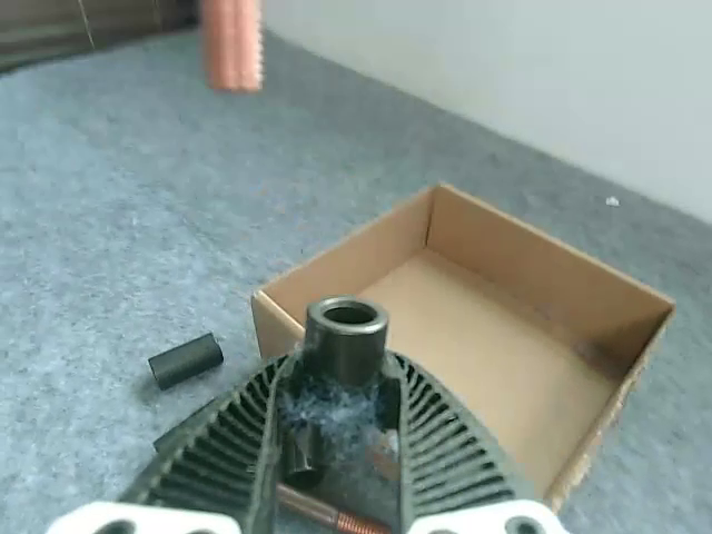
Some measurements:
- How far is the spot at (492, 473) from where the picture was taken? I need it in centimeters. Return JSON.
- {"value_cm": 8.4}
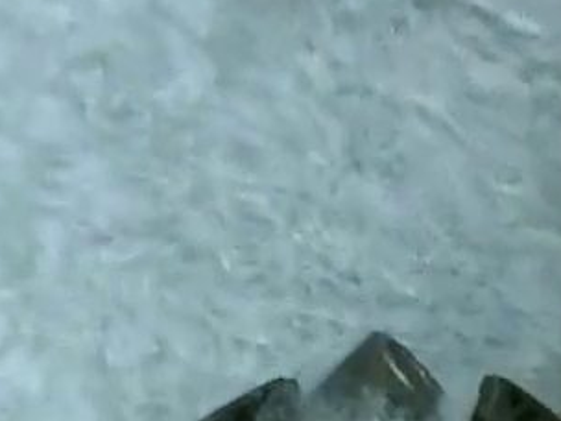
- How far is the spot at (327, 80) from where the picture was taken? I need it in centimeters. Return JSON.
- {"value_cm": 14.5}
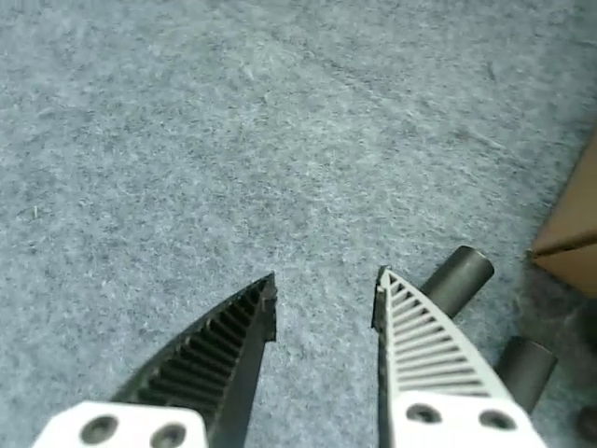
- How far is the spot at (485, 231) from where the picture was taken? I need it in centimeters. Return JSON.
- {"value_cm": 19.0}
